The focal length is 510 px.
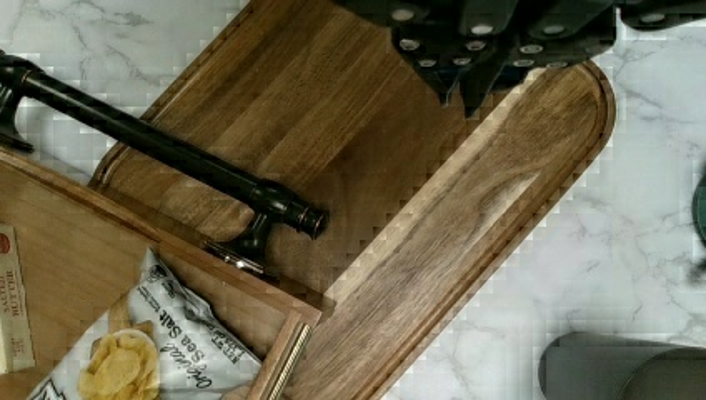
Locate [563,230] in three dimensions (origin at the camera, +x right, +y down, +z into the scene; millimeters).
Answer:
(168, 30, 426)

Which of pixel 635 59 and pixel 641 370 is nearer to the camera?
pixel 641 370

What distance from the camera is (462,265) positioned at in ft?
1.37

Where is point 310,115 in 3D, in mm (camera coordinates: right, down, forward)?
(-43, -67, 439)

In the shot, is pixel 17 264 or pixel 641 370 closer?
pixel 641 370

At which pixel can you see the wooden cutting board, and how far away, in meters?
(400,192), 0.426 meters

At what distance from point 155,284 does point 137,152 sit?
13.1cm

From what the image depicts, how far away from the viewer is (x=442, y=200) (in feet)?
1.39

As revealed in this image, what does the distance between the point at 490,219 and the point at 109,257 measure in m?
0.31

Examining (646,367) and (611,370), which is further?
(611,370)

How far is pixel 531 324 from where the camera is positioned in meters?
0.42

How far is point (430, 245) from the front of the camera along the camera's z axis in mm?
421

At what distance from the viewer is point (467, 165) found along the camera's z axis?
1.398 ft

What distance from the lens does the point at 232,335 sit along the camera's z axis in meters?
0.38

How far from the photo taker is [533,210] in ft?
1.39

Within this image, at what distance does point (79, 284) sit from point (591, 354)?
39.0 centimetres

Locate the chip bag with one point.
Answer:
(157, 350)

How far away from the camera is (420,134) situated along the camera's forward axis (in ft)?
1.41

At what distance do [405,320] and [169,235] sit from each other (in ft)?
0.64
